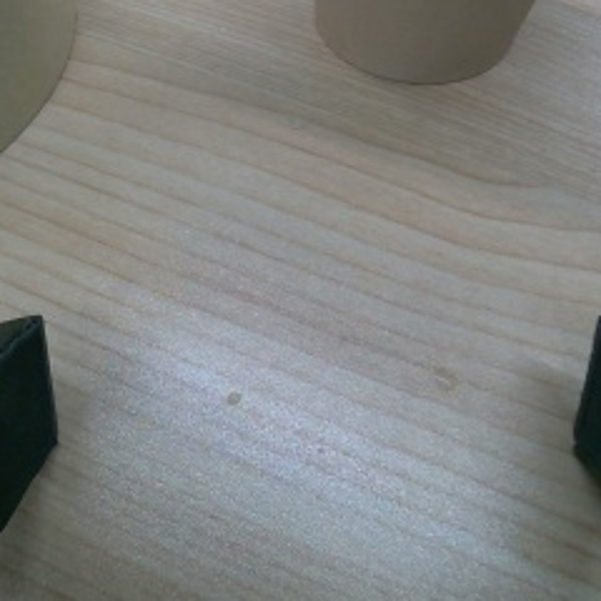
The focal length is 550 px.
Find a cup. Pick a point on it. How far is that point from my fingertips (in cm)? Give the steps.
Where the fingertips would meet: at (309, 332), depth ~ 11.2 cm
Cup: at (414, 41), depth ~ 12.4 cm
Ahead = object depth - fingertip depth = 12.4 - 11.2 = 1.2 cm
Right of the fingertips ~ 2.5 cm
Down from the fingertips ~ -6.6 cm
Straight-line distance = sqrt(ahead**2 + right**2 + down**2) = sqrt(1.2**2 + 2.5**2 + (-6.6)**2) = 7.2 cm
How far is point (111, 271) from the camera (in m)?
0.112
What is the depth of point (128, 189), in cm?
12.2
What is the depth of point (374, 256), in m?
0.113
